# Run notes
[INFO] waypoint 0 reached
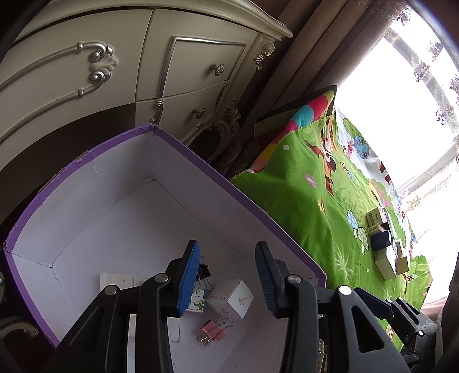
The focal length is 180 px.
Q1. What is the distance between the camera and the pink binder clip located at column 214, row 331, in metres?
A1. About 0.19 m

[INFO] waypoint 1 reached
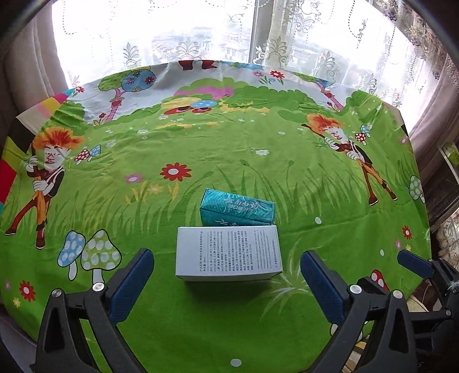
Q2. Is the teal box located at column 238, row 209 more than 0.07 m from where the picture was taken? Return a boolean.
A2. True

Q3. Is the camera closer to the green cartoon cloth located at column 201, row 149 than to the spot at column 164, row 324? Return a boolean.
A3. False

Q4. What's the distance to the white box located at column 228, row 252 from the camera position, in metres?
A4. About 0.13 m

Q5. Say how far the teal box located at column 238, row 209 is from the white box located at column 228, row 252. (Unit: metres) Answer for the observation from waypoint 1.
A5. About 0.04 m

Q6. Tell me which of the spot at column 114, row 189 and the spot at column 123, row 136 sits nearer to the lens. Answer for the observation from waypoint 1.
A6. The spot at column 114, row 189

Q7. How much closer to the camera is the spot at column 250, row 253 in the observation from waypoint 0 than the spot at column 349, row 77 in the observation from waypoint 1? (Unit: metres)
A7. 0.16 m

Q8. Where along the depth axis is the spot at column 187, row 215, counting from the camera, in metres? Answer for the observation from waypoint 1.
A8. About 0.19 m

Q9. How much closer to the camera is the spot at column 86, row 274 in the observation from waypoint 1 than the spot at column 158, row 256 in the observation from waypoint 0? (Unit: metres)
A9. 0.09 m

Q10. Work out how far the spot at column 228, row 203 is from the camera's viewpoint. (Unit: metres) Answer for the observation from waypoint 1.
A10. About 0.16 m

